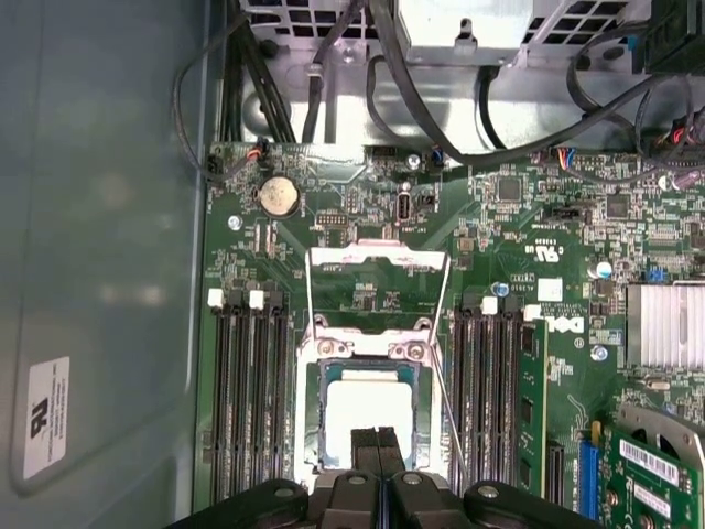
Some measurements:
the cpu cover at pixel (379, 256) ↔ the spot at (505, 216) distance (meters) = 0.070
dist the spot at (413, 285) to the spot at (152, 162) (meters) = 0.137
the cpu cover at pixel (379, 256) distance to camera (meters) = 0.231
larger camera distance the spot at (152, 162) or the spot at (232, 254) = spot at (232, 254)
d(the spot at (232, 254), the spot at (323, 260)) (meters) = 0.049
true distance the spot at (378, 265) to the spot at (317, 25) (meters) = 0.132
